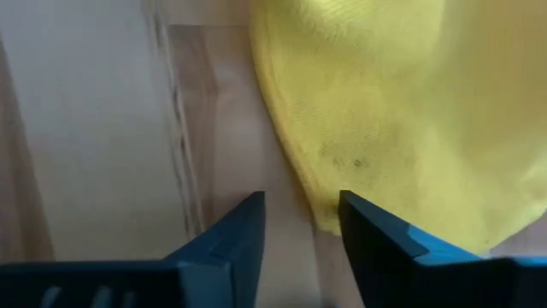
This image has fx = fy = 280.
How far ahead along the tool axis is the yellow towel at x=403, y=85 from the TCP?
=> 29 mm
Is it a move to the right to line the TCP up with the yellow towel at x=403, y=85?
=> yes
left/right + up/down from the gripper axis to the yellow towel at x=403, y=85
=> right: 46 mm, up: 42 mm
